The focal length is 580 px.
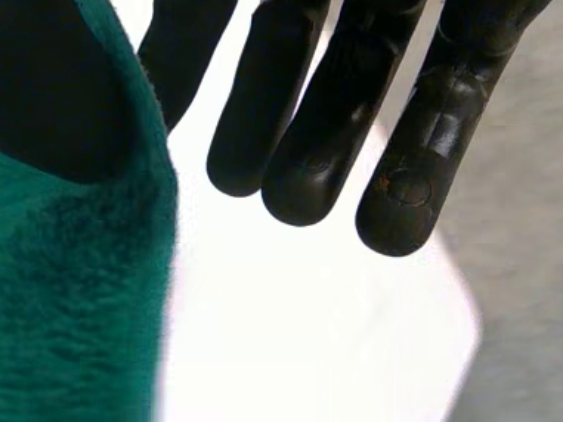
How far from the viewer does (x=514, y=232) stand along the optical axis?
0.712 meters

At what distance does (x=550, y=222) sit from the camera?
691 millimetres

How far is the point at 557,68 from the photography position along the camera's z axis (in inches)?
25.23

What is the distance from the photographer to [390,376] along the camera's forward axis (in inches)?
20.92

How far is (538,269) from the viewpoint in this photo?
0.712 metres

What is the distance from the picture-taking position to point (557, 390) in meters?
0.748

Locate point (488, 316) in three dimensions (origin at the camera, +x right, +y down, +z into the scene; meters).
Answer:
(0.258, 0.134, 0.758)

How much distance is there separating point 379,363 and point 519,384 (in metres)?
0.337

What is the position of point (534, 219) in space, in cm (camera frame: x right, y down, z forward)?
(28.6, 1.0, 69.8)

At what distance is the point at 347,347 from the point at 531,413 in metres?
0.413

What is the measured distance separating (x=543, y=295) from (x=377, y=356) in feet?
0.975

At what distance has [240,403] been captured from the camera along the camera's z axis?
1.211 feet

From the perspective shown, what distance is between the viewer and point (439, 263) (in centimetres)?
71.5

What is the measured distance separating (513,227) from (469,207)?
5.4 cm

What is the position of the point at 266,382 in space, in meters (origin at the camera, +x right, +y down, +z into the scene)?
(-0.011, 0.118, 0.396)

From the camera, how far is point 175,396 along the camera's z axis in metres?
0.331
